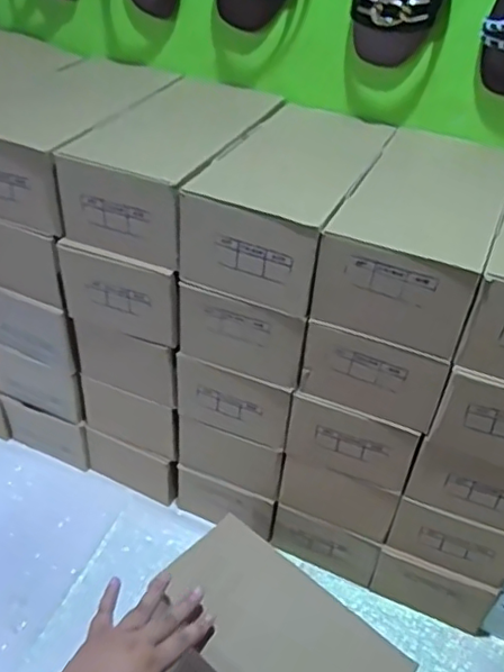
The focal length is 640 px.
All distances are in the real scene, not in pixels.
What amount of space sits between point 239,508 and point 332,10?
61.0 cm

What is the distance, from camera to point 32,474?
3.124ft

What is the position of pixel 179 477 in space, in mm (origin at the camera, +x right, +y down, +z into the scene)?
(-99, 194, 869)

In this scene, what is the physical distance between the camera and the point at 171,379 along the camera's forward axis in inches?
29.56

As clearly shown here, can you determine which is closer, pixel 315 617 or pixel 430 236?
pixel 430 236

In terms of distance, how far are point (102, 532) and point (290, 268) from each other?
1.627 ft

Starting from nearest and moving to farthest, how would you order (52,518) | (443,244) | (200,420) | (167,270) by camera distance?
(443,244), (167,270), (200,420), (52,518)

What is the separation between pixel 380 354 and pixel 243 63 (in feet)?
1.339

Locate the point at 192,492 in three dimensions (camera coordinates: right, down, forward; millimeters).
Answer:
(-82, 218, 880)

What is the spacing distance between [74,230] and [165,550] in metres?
0.450

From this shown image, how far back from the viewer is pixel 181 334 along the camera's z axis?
70.6cm

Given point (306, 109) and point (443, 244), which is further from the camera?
point (306, 109)

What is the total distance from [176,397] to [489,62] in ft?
1.642

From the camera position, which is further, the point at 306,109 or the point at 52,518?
the point at 52,518

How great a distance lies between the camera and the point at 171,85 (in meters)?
0.820

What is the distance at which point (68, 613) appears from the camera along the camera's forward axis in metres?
0.782

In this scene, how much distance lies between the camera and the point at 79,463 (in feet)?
3.124

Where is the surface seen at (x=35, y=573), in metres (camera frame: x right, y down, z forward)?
(-0.282, 0.310, 0.818)

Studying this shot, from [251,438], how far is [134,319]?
0.196m

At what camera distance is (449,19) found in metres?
0.680

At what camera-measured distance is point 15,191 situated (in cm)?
68.9

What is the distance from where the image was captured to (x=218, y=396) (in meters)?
0.733

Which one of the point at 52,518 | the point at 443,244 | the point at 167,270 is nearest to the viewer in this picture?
the point at 443,244
